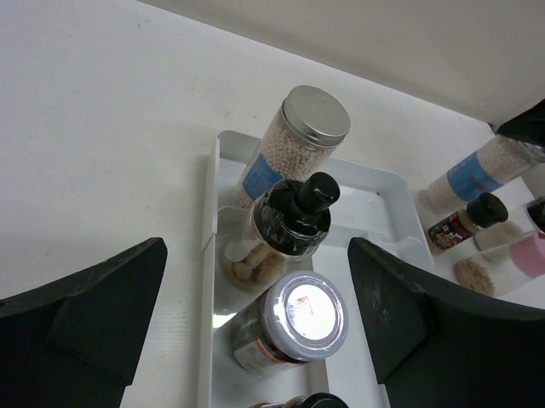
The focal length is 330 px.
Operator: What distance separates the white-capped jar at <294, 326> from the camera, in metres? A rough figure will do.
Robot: The white-capped jar at <294, 326> sits about 0.22 m away.
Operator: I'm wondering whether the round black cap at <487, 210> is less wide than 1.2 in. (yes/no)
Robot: No.
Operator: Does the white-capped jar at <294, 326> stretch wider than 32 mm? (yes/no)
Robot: Yes.
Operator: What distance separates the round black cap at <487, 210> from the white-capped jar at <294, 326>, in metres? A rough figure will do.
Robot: About 0.31 m, straight-line.
